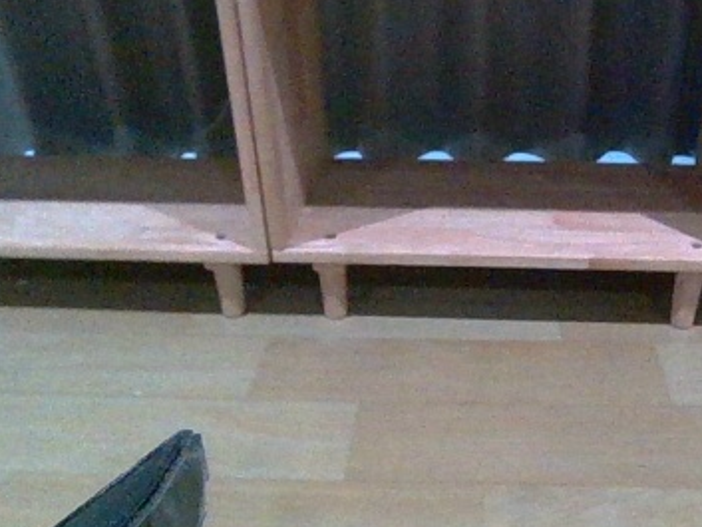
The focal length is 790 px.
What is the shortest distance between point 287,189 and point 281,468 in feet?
1.149

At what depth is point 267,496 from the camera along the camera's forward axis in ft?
2.682

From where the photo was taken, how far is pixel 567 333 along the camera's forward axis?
3.218 feet

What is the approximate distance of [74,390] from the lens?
970mm

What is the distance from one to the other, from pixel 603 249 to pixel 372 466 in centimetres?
38.4

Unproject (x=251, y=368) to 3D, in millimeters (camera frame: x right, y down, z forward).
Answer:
(-118, 128, 979)

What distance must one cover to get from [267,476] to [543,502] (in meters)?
0.287

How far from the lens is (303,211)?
1076 millimetres

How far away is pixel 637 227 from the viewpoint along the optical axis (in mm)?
981

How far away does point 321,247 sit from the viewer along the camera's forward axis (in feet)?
3.281

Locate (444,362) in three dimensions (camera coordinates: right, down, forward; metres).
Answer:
(0.115, 0.121, 0.959)

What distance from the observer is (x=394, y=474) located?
2.714 feet

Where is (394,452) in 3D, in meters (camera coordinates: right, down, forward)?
(0.048, 0.204, 0.853)

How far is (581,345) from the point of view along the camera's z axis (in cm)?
96.1

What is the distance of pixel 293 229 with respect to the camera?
1030mm

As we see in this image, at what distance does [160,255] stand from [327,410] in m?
0.288
